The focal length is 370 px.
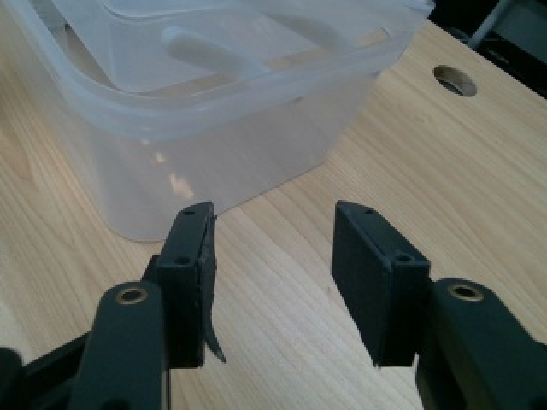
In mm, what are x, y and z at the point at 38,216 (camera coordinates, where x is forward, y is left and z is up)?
(193, 129, -6)

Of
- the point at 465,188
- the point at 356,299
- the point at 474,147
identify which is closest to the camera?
the point at 356,299

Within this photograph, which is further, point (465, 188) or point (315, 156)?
point (465, 188)

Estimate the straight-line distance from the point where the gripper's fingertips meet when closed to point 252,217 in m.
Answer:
0.12

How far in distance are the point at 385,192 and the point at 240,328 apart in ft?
0.49

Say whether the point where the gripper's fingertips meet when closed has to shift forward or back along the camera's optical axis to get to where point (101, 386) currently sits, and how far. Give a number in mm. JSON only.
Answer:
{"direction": "back", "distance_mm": 64}

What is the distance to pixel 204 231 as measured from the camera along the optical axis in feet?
0.29

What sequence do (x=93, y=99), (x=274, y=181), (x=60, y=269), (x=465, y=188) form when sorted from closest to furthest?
1. (x=93, y=99)
2. (x=60, y=269)
3. (x=274, y=181)
4. (x=465, y=188)

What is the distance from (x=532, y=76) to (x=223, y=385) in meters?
2.17

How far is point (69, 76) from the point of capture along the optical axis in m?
0.12

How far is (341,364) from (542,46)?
5.780 feet

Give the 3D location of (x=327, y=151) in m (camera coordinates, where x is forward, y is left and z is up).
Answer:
(0.262, -0.037, 0.037)

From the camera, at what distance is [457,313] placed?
0.07 metres

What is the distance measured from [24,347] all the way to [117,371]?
14.4cm

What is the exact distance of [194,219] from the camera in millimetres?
92

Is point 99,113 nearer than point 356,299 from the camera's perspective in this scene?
No

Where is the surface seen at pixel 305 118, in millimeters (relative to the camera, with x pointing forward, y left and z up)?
(209, -17, 48)

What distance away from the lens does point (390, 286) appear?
0.07 m

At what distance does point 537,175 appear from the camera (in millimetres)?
339

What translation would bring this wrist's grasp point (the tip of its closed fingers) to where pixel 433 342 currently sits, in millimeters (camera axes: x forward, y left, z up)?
(-41, -30, -19)

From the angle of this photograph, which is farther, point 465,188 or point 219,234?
point 465,188

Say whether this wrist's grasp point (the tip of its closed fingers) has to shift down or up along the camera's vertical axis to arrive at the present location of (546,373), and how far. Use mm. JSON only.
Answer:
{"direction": "down", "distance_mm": 17}

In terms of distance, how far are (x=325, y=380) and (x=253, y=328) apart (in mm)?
44

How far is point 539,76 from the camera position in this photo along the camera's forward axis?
1.83 metres

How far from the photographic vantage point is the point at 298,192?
0.836ft

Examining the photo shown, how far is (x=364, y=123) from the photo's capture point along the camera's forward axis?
12.47 inches

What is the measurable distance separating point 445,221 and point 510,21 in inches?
64.51
